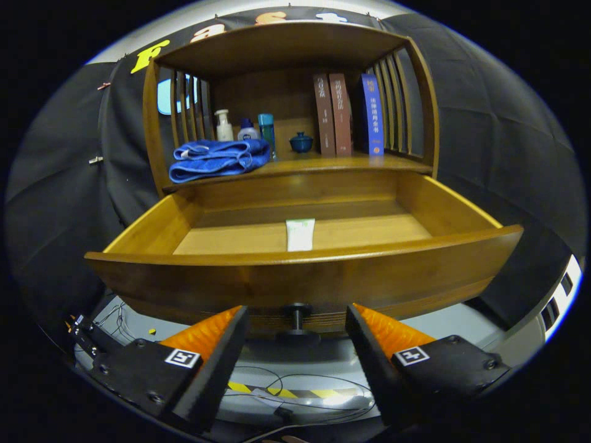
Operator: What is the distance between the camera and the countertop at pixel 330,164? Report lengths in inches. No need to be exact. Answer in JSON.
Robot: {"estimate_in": 14}
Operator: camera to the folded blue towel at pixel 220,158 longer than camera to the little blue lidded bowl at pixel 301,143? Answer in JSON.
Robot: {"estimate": false}
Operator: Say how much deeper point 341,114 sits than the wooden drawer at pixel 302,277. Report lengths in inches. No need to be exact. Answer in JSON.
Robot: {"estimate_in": 11}
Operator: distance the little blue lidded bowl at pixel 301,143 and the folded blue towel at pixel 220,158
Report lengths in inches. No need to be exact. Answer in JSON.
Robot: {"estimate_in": 10}
